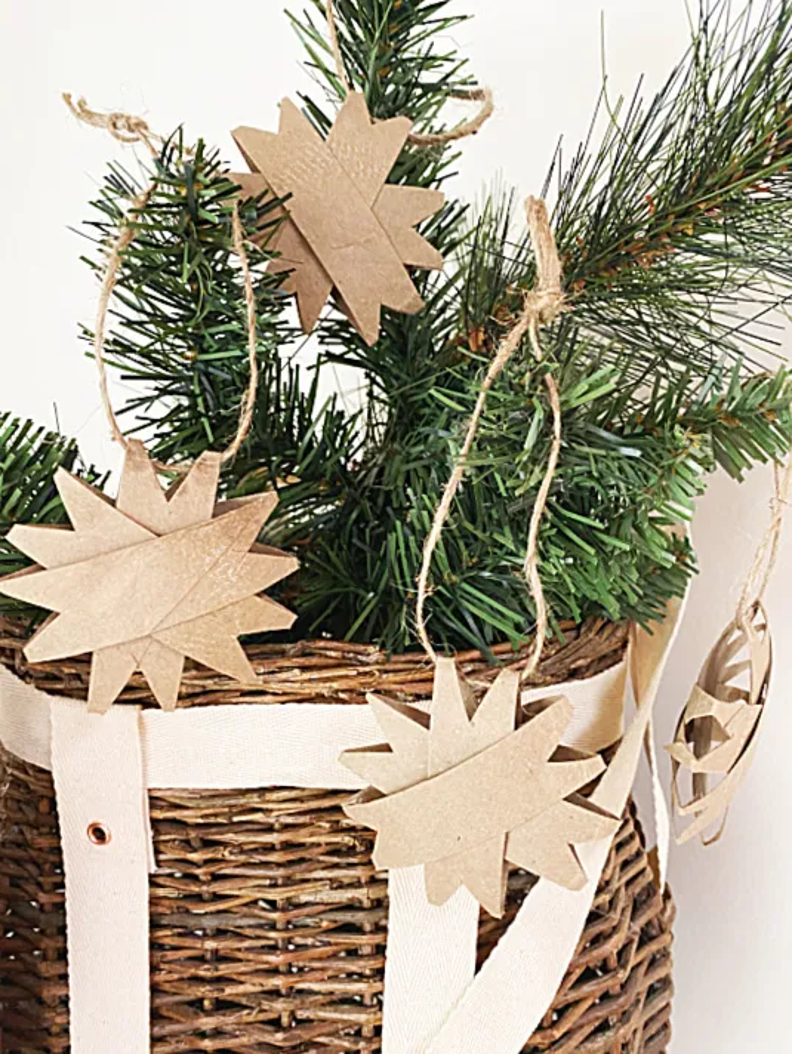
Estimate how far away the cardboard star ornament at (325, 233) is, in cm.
48.5
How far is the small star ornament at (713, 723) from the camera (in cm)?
55.9
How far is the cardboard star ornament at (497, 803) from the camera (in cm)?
43.7
